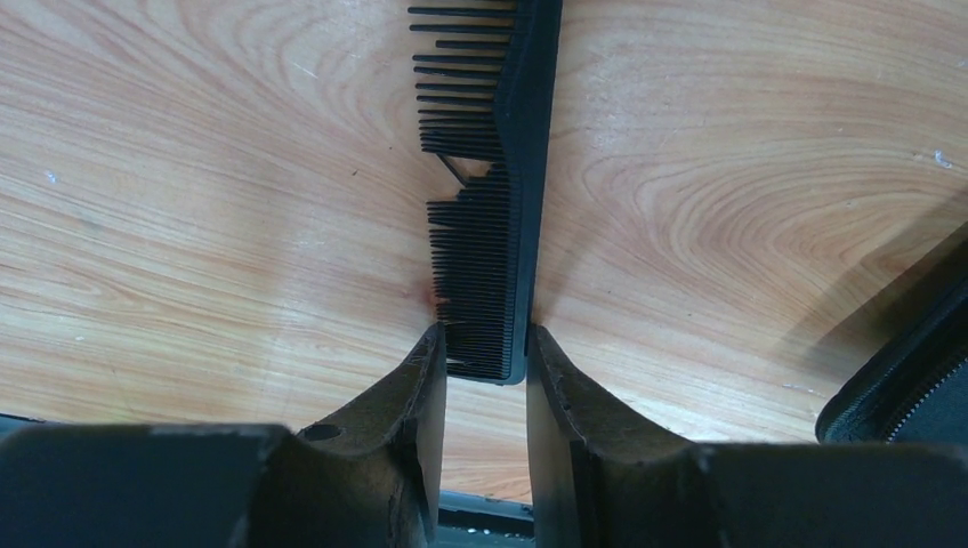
Prompt: Which direction and how far sideways to align the fingertips with the slim black comb seen at (508, 171)?
Response: 5 millimeters to the right

Prompt: Looking down the gripper's axis, how far ahead of the tips is the slim black comb seen at (508, 171)?
Response: 8 millimeters

